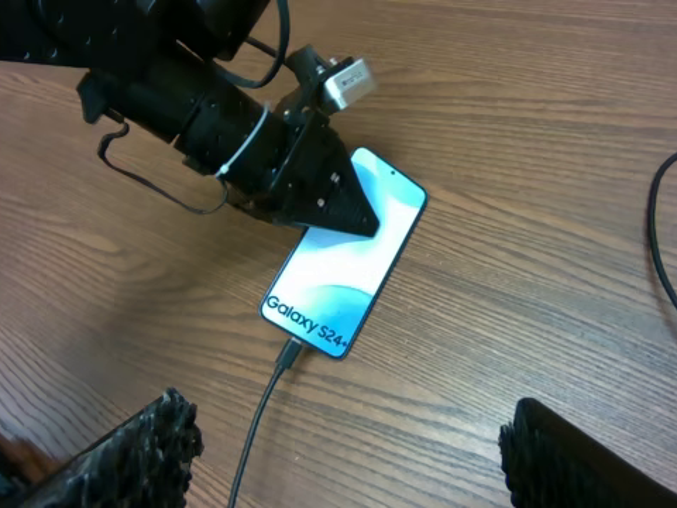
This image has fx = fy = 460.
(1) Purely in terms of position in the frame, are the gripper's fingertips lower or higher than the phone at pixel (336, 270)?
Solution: lower
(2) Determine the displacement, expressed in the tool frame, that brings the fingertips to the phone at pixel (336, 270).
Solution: left 0.019m, down 0.091m, forward 0.250m
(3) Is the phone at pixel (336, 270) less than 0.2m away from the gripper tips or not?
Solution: no
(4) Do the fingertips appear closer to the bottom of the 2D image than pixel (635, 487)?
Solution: no
